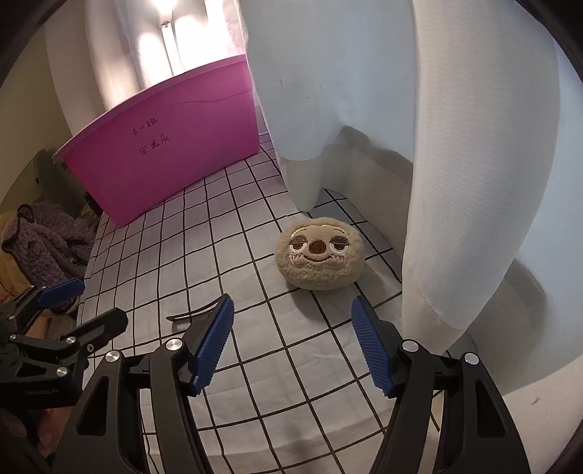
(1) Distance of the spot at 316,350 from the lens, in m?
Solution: 0.149m
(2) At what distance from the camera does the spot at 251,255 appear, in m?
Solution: 0.212m
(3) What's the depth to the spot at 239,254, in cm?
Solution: 21.5cm
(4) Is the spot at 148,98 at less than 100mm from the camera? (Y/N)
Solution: N
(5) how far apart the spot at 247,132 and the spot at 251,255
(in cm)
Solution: 21.7cm
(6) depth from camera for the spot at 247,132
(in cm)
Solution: 31.3cm
